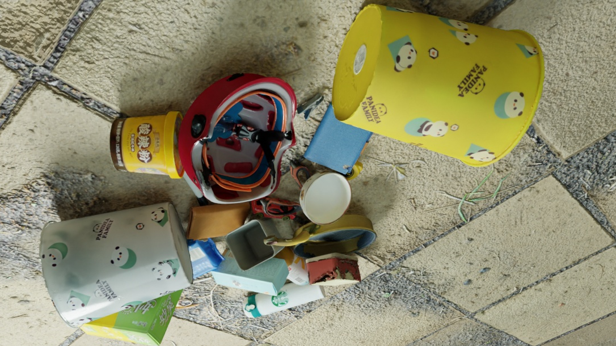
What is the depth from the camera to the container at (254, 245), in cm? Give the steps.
Opposite edges: (232, 254), (277, 230)
True span across the view ≈ 11.4 cm
Apparent span = √((277 − 232)² + (254 − 230)²) = 51 px
Focal length ≈ 520 px
Depth = focal length × true span / apparent span = 520 × 11.4 / 51 = 116.2 cm
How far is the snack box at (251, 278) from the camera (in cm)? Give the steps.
Opposite edges: (212, 271), (284, 283)
True span across the view ≈ 17.4 cm
Apparent span = √((284 − 212)² + (283 − 271)²) = 73 px
Depth = focal length × true span / apparent span = 520 × 17.4 / 73 = 123.9 cm
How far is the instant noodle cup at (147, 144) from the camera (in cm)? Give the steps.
Opposite edges: (110, 144), (177, 144)
True span across the view ≈ 12.0 cm
Apparent span = 177 − 110 = 67 px
Depth = focal length × true span / apparent span = 520 × 12.0 / 67 = 93.1 cm
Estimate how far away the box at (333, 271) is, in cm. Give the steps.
Opposite edges: (308, 273), (358, 266)
True span across the view ≈ 12.8 cm
Apparent span = √((358 − 308)² + (273 − 266)²) = 50 px
Depth = focal length × true span / apparent span = 520 × 12.8 / 50 = 133.1 cm
